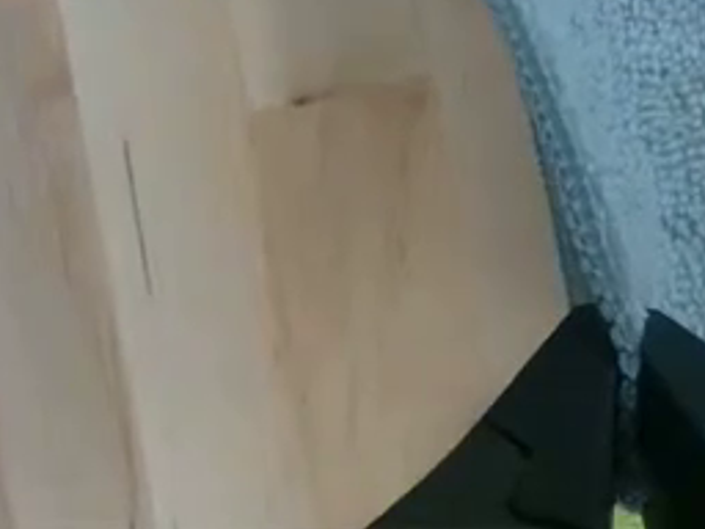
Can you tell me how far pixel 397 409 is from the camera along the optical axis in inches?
7.31

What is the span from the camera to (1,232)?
235 millimetres

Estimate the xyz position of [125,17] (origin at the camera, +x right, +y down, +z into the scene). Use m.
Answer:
(-0.048, -0.054, 0.206)

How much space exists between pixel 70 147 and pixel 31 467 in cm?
7.9

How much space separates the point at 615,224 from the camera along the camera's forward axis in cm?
14.3

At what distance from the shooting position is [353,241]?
18.5 centimetres

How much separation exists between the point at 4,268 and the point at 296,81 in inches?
3.70

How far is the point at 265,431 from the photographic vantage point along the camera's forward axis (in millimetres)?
204

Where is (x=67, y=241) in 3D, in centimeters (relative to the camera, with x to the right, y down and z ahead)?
(-6.3, -0.6, 22.5)

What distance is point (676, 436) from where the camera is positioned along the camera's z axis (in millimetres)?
78

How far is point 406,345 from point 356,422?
2.1cm

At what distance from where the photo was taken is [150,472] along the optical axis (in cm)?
22.3

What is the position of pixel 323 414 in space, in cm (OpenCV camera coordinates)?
(-0.5, 3.1, 19.6)

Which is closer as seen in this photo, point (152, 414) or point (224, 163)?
point (224, 163)

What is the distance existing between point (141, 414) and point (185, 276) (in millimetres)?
35

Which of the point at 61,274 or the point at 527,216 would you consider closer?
the point at 527,216

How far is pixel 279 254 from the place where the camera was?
7.67 inches

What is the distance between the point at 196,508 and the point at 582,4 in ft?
0.464

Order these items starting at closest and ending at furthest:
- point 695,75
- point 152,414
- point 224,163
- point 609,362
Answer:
1. point 609,362
2. point 695,75
3. point 224,163
4. point 152,414

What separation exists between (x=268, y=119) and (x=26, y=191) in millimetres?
70

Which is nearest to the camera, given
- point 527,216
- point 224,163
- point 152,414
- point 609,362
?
point 609,362

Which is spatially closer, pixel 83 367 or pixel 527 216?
pixel 527 216

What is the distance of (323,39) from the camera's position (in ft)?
0.594
